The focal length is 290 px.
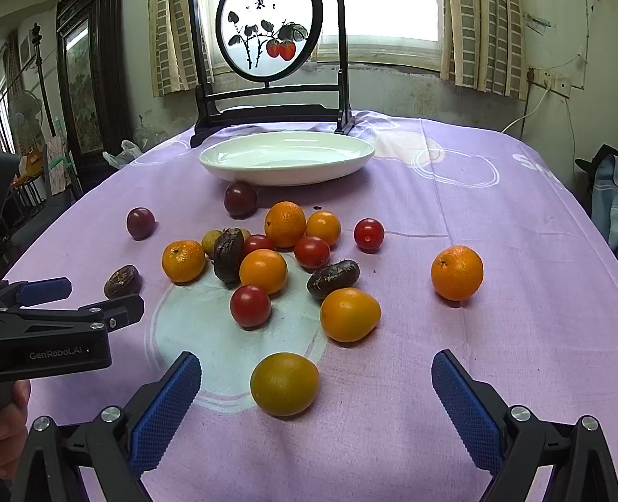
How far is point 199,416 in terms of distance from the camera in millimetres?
152

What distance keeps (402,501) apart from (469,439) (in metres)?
0.081

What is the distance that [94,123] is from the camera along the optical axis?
3.974 feet

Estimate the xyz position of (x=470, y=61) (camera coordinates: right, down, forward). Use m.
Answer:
(0.508, -0.627, 0.670)

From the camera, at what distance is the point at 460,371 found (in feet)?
0.277

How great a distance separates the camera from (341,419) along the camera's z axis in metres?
0.148

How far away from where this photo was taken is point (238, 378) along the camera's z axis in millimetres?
175

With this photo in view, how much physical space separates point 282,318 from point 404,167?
1.028 ft

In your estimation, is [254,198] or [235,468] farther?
[254,198]

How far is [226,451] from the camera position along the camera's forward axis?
134 mm

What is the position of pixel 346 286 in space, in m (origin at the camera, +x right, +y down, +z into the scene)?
(0.027, 0.026, 0.207)

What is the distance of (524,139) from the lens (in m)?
0.873

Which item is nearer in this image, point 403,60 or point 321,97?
point 403,60

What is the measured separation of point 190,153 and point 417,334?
0.545 metres

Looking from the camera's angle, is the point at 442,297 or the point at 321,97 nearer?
the point at 442,297

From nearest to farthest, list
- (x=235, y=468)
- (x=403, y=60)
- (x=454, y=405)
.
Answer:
(x=454, y=405) → (x=235, y=468) → (x=403, y=60)

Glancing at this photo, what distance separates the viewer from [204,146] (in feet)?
1.905

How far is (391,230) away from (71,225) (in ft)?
1.648

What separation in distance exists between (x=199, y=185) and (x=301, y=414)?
0.371 meters

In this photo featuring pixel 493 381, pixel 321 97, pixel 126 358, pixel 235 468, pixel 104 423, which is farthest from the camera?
pixel 321 97

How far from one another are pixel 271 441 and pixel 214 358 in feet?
0.245

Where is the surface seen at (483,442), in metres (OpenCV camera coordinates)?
(0.050, 0.054, 0.058)

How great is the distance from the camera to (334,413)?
15.2 centimetres
